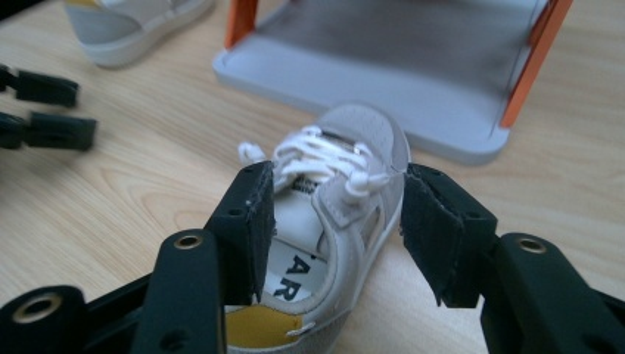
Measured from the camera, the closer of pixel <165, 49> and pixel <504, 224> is pixel <504, 224>.
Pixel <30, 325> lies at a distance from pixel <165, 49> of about 32.5 centimeters.
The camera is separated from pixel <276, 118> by 24.7 centimeters.
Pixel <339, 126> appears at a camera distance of 17.7 centimeters.
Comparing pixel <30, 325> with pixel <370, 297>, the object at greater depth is pixel <370, 297>.
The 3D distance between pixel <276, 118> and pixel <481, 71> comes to 16.4 centimeters.
